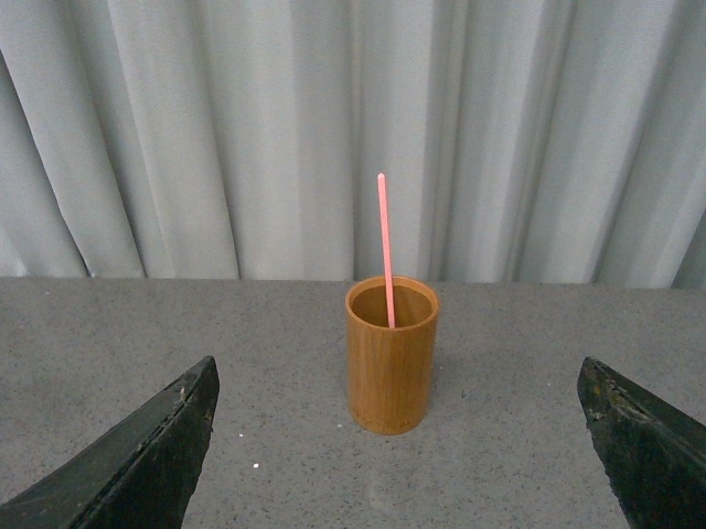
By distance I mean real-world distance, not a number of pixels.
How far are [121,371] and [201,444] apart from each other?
0.473 m

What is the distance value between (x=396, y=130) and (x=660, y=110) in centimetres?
34.2

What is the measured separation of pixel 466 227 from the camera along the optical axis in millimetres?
650

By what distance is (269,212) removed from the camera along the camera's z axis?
0.613 meters

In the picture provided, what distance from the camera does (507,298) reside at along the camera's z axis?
615 mm

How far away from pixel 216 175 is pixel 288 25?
0.683 ft

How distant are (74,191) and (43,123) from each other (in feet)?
0.288

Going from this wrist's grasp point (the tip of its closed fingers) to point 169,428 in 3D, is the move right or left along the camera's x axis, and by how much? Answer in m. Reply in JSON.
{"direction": "left", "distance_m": 0.040}

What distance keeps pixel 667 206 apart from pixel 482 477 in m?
0.470

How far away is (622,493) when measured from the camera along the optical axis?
8.5 centimetres

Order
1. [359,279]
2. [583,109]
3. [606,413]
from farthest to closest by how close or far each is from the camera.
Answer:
[359,279]
[583,109]
[606,413]

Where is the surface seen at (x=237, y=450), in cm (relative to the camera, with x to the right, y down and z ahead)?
(-10.7, 16.7, 40.3)

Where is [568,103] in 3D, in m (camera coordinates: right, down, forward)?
(0.279, -0.217, 0.566)

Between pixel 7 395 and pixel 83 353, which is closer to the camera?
pixel 7 395

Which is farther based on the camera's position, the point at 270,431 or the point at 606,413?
the point at 270,431

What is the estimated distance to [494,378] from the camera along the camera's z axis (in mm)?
479

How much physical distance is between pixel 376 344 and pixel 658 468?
287 mm

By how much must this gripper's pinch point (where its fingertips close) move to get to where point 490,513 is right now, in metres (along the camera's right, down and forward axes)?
(0.103, 0.174, 0.252)

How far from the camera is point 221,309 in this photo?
23.35 inches

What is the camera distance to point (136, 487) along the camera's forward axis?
0.069m

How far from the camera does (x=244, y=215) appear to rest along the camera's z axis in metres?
0.628

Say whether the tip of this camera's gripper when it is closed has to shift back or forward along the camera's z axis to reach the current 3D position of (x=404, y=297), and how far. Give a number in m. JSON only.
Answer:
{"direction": "forward", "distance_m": 0.318}

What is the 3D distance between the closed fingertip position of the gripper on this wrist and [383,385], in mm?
291

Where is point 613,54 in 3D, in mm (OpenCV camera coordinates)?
(302, -250, 504)

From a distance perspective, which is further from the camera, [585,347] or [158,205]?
[158,205]

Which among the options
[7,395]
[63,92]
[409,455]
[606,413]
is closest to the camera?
[606,413]

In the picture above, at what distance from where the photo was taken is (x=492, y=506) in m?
0.356
